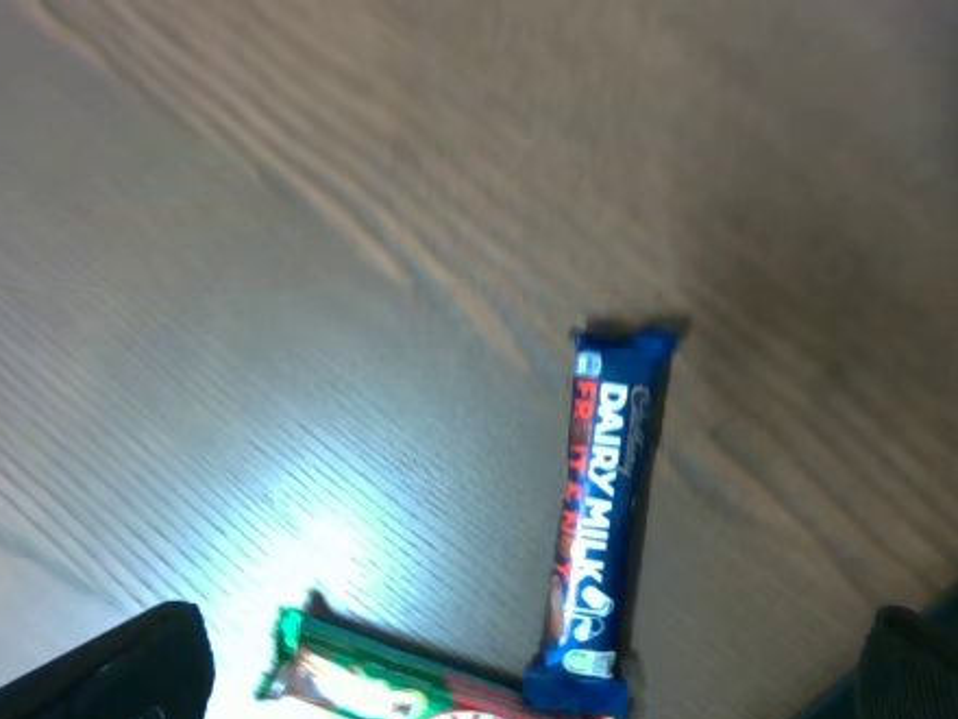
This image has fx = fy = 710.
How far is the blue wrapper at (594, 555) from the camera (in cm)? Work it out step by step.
Real size ≈ 14.4 cm
Endpoints: (573, 714), (625, 332)
Apparent size = sqrt((625 - 573)^2 + (714 - 332)^2) = 386 px
Depth = focal length * real size / apparent size = 710 * 14.4 / 386 = 26.5 cm
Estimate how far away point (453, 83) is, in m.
0.284
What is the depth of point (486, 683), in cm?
27.4
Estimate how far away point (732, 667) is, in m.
0.276
